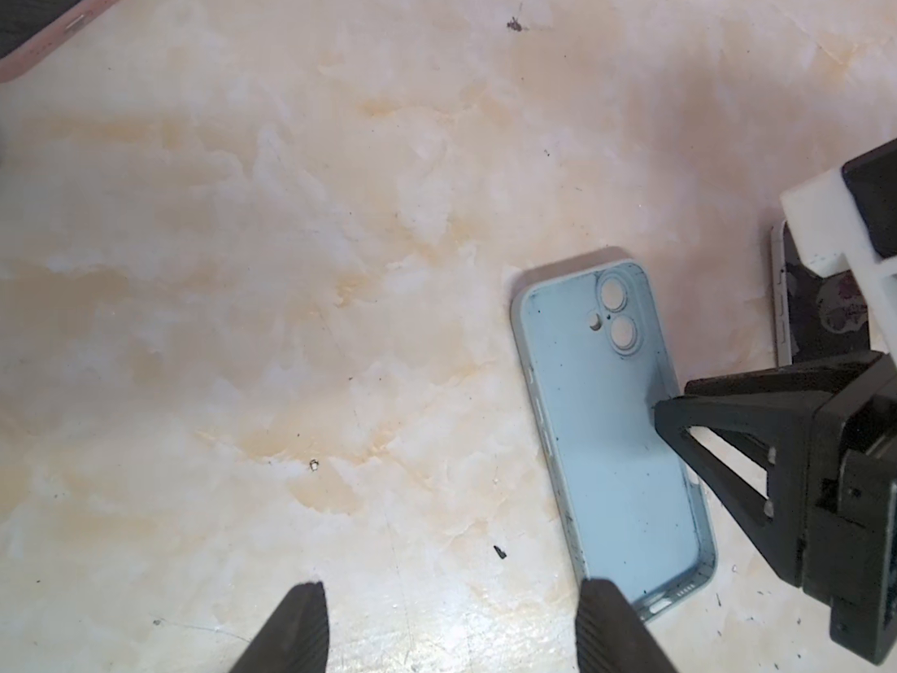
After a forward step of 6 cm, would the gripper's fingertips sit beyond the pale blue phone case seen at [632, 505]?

no

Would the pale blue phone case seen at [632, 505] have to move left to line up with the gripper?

yes

